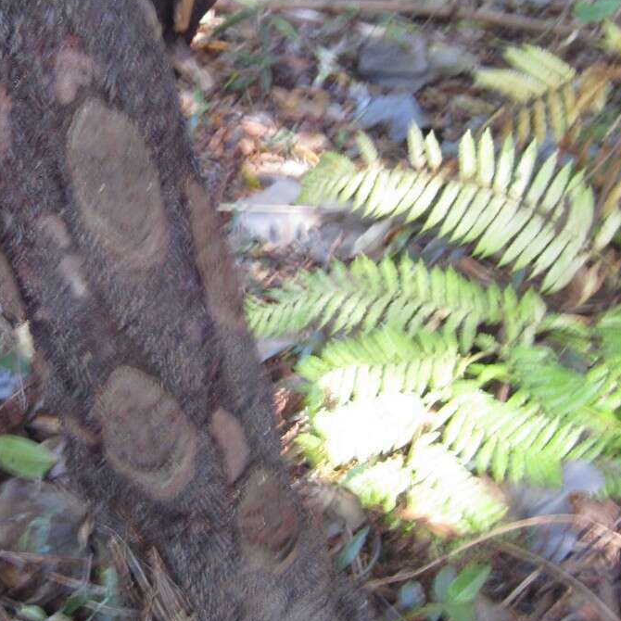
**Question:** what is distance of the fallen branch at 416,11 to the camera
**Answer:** 152 cm

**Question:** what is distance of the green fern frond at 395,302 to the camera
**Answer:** 115 cm

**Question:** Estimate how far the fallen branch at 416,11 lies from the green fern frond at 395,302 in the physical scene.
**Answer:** 48 cm

